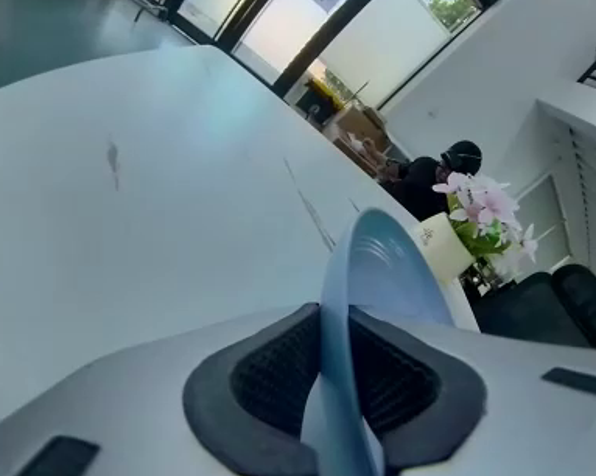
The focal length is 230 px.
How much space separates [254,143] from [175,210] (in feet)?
0.44

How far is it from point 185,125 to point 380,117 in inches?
85.88

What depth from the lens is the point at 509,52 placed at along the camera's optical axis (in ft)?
4.29

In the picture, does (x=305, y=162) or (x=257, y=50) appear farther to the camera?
(x=257, y=50)

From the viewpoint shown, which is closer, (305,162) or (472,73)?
(305,162)

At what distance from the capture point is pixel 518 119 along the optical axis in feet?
5.74

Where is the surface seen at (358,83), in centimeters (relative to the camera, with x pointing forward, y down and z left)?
(206.8, -162.5, -62.1)

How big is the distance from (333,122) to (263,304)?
2.09 m

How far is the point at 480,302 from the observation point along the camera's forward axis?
34.32 inches

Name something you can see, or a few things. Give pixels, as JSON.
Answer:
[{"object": "plate", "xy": [382, 266]}]

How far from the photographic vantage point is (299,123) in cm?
37.1

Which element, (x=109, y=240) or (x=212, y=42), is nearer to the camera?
(x=109, y=240)

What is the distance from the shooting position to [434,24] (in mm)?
1502

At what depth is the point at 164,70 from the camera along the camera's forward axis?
200mm

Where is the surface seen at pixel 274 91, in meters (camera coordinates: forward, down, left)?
(2.202, -1.558, 0.286)

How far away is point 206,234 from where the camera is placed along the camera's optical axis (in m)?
0.15

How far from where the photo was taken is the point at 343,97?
217.9 cm

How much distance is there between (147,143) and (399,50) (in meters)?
2.68
